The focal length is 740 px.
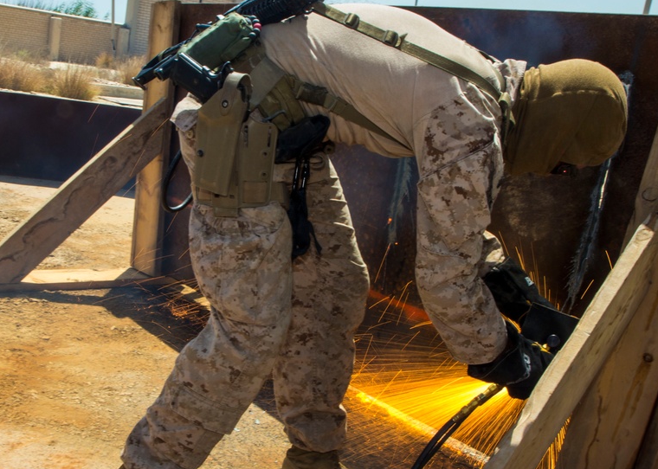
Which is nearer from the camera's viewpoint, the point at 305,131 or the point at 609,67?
the point at 305,131

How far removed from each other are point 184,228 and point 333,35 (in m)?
2.59

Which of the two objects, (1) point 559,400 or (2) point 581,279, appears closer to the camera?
(1) point 559,400

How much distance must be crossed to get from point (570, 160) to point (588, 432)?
38.8 inches

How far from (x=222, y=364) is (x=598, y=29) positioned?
186cm

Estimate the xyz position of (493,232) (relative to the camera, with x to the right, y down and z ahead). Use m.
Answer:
(0.70, -0.01, 3.16)

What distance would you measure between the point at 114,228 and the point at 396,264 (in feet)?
9.78

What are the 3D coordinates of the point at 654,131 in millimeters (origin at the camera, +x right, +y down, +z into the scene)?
(1140, -362, 2615)

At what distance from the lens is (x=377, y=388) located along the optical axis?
3.49 meters

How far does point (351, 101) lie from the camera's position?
7.03 ft

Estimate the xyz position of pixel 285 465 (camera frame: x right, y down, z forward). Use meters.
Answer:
(-0.15, 0.82, 2.58)

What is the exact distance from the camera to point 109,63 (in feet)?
89.8

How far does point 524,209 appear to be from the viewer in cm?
305

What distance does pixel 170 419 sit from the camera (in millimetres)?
2107

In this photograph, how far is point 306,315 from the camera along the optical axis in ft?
8.09

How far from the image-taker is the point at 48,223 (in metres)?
4.05

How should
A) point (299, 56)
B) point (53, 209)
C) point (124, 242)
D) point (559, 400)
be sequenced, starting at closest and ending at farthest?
point (559, 400) → point (299, 56) → point (53, 209) → point (124, 242)

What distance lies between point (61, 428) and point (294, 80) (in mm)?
1619

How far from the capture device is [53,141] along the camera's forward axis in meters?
7.07

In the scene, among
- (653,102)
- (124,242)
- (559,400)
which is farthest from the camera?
(124,242)

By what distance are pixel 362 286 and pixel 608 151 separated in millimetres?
880

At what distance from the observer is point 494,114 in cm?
204

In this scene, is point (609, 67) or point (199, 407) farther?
point (609, 67)
